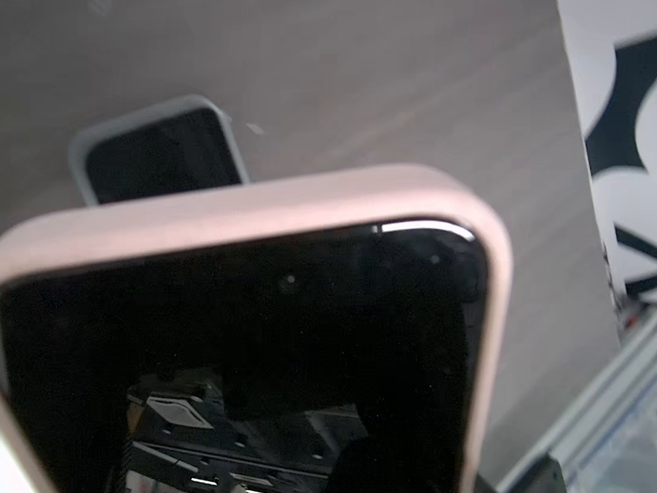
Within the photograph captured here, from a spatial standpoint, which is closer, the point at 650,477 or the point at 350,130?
the point at 350,130

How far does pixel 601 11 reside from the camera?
382mm

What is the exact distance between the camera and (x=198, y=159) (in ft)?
0.653

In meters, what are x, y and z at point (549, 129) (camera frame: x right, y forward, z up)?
(0.179, 0.374, 0.090)

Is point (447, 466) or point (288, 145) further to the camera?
point (288, 145)

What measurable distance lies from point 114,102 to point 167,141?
28mm

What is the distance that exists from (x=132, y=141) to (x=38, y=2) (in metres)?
0.063

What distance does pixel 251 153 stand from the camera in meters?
0.218

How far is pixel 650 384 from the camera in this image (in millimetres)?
486

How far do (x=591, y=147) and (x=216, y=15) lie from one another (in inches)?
15.10

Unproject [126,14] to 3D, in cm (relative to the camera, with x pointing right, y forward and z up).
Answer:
(-9.4, 18.0, 10.1)

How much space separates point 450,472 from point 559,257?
372mm

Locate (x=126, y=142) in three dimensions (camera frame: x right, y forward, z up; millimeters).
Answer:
(-95, 179, 45)

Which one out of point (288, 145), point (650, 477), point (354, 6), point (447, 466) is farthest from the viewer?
point (650, 477)

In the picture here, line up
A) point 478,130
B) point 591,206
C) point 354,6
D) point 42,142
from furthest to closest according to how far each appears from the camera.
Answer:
point 591,206 → point 478,130 → point 354,6 → point 42,142

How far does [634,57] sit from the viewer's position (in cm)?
38.2

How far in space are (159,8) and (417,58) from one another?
0.551ft

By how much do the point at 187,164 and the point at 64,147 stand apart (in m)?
0.055

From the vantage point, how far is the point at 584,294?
418 millimetres

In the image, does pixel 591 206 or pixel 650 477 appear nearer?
pixel 591 206

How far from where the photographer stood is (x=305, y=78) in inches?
9.30

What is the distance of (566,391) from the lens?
408 millimetres

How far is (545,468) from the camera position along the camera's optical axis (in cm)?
37.9
